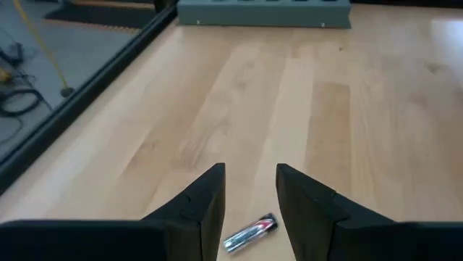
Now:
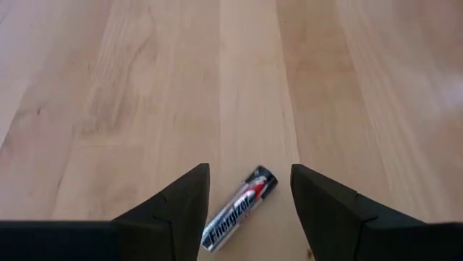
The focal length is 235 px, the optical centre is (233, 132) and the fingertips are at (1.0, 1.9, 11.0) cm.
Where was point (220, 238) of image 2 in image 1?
[234, 247]
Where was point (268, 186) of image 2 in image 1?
[272, 225]
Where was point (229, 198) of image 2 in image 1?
[247, 226]
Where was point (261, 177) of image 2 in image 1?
[269, 219]
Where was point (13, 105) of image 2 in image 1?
[140, 139]
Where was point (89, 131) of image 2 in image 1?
[178, 166]
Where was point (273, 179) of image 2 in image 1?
[276, 222]
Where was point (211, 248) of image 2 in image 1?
[228, 251]
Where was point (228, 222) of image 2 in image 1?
[242, 239]
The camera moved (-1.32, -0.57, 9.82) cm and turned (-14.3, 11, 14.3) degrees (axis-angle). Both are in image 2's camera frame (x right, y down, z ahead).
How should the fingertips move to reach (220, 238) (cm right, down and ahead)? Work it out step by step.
In image 1: (234, 247)
Lens distortion: small
Corrected for the turn = (234, 247) rotated by (14.3, -11, -14.3) degrees = (210, 184)
Disparity in y = 184 - 238 = -54 px
Pixels from centre = 184 - 132 = 52 px
Depth = (focal length * move down - pixels from centre * move ahead) / disparity = (235 * (-0.57) - 52 * 9.82) / (-54) = (-133.95 - 510.64) / (-54) = -644.59 / (-54) = 11.9 cm
Right of the camera = (x - centre x) * depth / focal length = (220 - 233) * 11.9 / 235 = -0.7 cm
Down from the camera = (y - centre y) * depth / focal length = (238 - 132) * 11.9 / 235 = 5.4 cm
From the fingertips = (right, down, depth) - fingertips = (-0.7, 5.4, 11.9) - (1.0, 1.9, 11.0) = (-1.7, 3.5, 0.9) cm
Between the fingers? no
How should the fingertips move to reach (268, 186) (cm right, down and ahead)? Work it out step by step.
In image 1: (272, 225)
Lens distortion: small
Corrected for the turn = (272, 225) rotated by (14.3, -11, -14.3) degrees = (239, 155)
Disparity in y = 155 - 186 = -31 px
Pixels from centre = 155 - 132 = 23 px
Depth = (focal length * move down - pixels from centre * move ahead) / disparity = (235 * (-0.57) - 23 * 9.82) / (-31) = (-133.95 - 225.86) / (-31) = -359.81 / (-31) = 11.6 cm
Right of the camera = (x - centre x) * depth / focal length = (268 - 233) * 11.6 / 235 = 1.7 cm
Down from the camera = (y - centre y) * depth / focal length = (186 - 132) * 11.6 / 235 = 2.7 cm
From the fingertips = (right, down, depth) - fingertips = (1.7, 2.7, 11.6) - (1.0, 1.9, 11.0) = (0.7, 0.8, 0.6) cm
Between the fingers? yes
